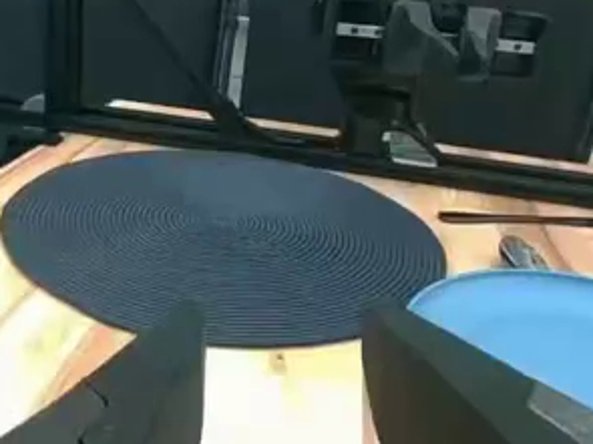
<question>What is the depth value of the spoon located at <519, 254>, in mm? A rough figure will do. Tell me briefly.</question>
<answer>560 mm.</answer>
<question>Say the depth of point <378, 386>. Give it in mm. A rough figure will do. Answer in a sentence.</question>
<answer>Its depth is about 99 mm.</answer>
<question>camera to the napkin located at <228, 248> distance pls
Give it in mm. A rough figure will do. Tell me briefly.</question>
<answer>Roughly 526 mm from the viewpoint.</answer>
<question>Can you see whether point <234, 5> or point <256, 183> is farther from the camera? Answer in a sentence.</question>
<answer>Point <234, 5> sits farther back.</answer>
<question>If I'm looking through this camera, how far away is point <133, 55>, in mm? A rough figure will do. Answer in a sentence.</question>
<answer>It's roughly 1331 mm from the lens.</answer>
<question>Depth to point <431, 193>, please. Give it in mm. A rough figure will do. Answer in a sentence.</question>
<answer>I'd estimate 724 mm.</answer>
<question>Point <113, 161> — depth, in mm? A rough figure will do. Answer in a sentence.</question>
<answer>It's 674 mm away.</answer>
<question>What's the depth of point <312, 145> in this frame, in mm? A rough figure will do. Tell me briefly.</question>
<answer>Roughly 770 mm.</answer>
